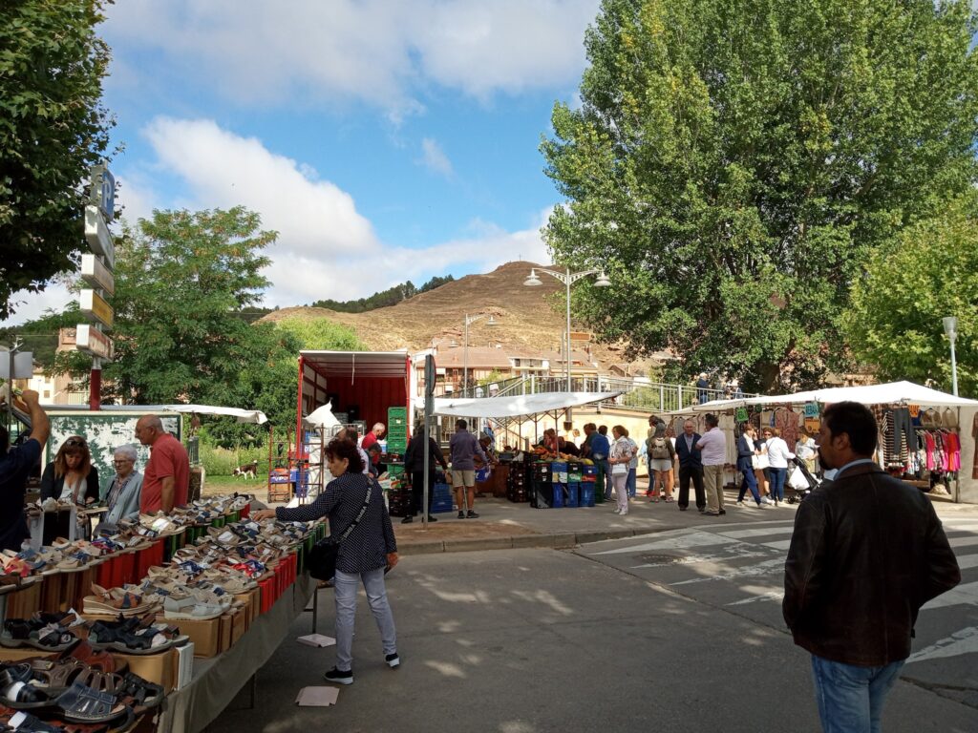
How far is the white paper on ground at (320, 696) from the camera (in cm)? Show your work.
Opposite edges: (296, 696), (338, 696)
Real span ≈ 27.8 cm
Span in pixels = 338 − 296 = 42 px
Focal length ≈ 790 px
Depth = focal length × real span ÷ span in pixels = 790 × 27.8 ÷ 42 = 522.9 cm
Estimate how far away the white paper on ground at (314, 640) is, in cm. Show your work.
Opposite edges: (297, 638), (335, 642)
Real span ≈ 32.9 cm
Span in pixels = √((335 − 297)² + (642 − 638)²) = 38 px
Depth = focal length × real span ÷ span in pixels = 790 × 32.9 ÷ 38 = 684.0 cm
